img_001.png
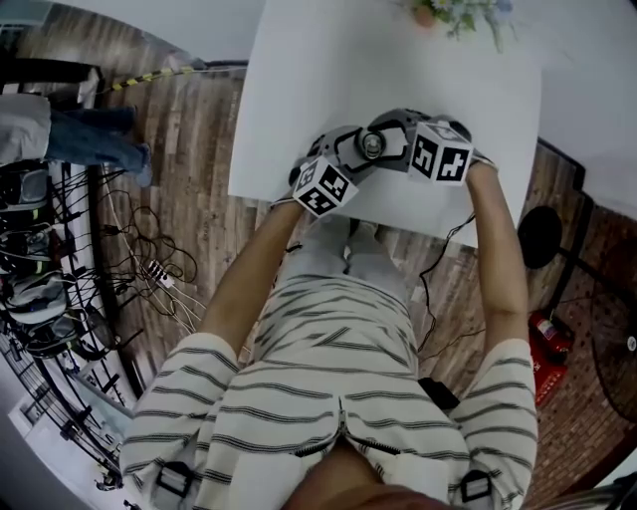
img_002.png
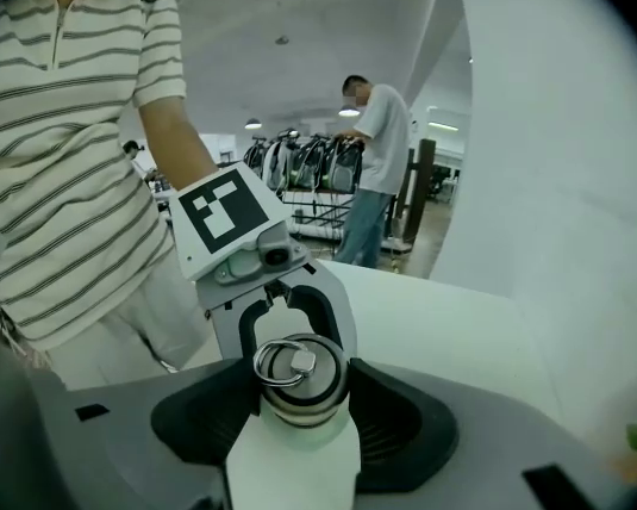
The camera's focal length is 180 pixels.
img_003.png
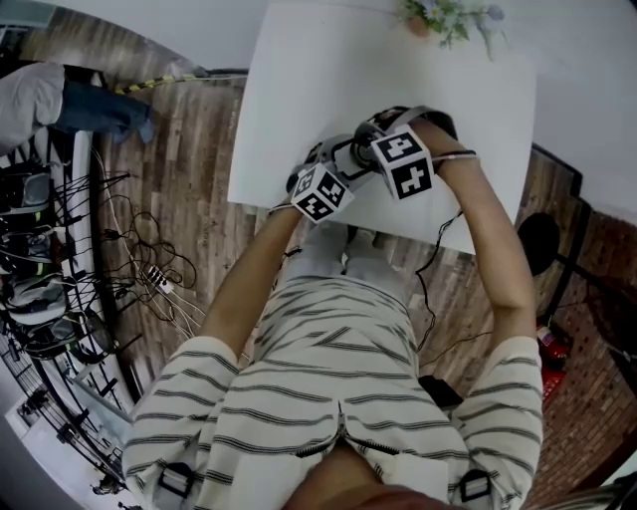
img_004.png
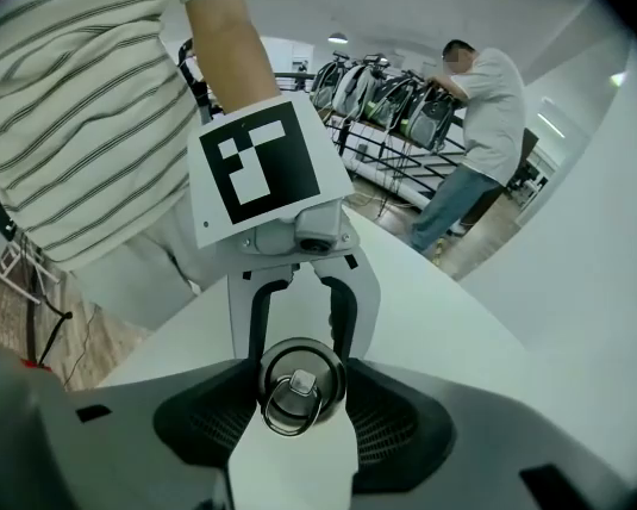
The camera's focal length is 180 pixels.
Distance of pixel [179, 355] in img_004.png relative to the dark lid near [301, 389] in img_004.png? The 3D distance between the dark lid near [301, 389] in img_004.png and pixel [179, 355] in img_004.png comes to 23.3 centimeters.
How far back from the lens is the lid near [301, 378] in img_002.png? Along the camera's viewing axis, the lid near [301, 378] in img_002.png is 7.7 centimeters out.
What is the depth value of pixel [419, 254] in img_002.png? The camera's distance to pixel [419, 254] in img_002.png comes out to 222.4 centimeters.
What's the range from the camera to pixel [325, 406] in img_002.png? The distance from the camera to pixel [325, 406] in img_002.png is 7.0 centimeters.
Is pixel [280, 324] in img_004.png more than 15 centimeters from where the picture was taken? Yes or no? Yes.
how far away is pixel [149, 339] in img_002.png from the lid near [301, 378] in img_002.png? Between the lid near [301, 378] in img_002.png and pixel [149, 339] in img_002.png, the distance is 37.6 centimeters.
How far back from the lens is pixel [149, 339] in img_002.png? The scene depth at pixel [149, 339] in img_002.png is 24.0 centimeters.
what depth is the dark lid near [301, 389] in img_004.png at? As far as I can tell, the dark lid near [301, 389] in img_004.png is 7.3 centimeters from the camera.
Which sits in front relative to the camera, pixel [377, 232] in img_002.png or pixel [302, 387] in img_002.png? Of pixel [377, 232] in img_002.png and pixel [302, 387] in img_002.png, the lower depth value goes to pixel [302, 387] in img_002.png.
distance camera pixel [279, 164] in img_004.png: The estimated depth of pixel [279, 164] in img_004.png from the camera is 8.4 centimeters.
